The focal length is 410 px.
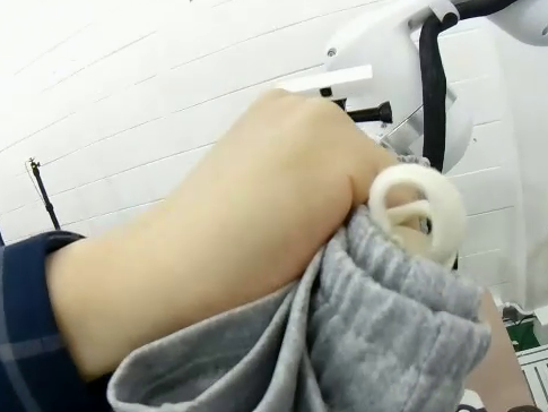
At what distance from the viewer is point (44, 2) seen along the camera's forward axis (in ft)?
5.632

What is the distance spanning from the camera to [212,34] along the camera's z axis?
1674mm

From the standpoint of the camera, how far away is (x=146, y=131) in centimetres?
186.8

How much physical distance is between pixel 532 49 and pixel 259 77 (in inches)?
46.08

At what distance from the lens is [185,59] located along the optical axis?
1.730 meters

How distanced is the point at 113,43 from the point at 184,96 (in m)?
0.458

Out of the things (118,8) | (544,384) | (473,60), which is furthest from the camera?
(118,8)

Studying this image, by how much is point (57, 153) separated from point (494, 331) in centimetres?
214.2

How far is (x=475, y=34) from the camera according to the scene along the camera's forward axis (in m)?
1.402

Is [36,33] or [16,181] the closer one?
[36,33]

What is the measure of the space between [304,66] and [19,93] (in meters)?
1.558

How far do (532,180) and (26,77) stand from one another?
8.336ft

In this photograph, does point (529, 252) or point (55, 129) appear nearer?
point (529, 252)

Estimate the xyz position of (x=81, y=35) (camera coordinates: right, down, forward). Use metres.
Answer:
(-0.939, -0.860, 1.758)

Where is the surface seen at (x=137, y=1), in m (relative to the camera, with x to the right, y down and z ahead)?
(-0.619, -0.958, 1.667)

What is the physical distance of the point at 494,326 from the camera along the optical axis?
0.657m

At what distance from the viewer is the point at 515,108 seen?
1.434 meters

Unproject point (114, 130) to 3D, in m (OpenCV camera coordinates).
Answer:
(-0.782, -0.379, 1.894)

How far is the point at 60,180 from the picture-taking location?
204.9 centimetres

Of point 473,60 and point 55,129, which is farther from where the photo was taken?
point 55,129

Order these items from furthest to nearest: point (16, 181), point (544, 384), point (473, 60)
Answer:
point (16, 181) → point (473, 60) → point (544, 384)

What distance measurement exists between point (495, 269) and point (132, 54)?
76.93 inches

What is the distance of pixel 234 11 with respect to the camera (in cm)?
162.7
